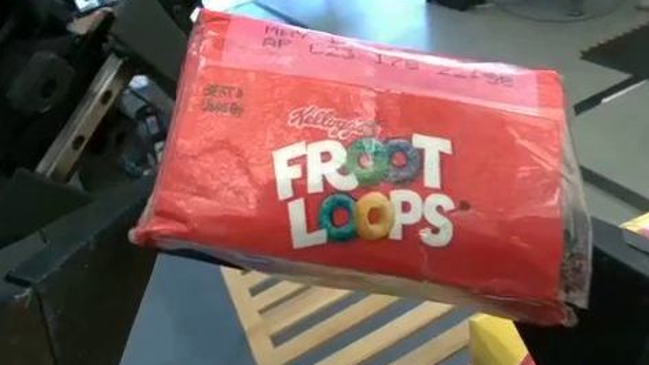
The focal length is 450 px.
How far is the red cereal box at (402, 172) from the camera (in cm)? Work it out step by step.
Physical size ≈ 6.2 cm
Endpoints: (171, 131), (583, 204)
Apparent size = √((583 − 171)² + (204 − 131)²) = 418 px
Distance from the camera = focal length × physical size ÷ apparent size = 450 × 6.2 ÷ 418 = 6.7 cm
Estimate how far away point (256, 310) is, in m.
0.38
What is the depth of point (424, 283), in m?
0.06
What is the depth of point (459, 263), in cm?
6.2
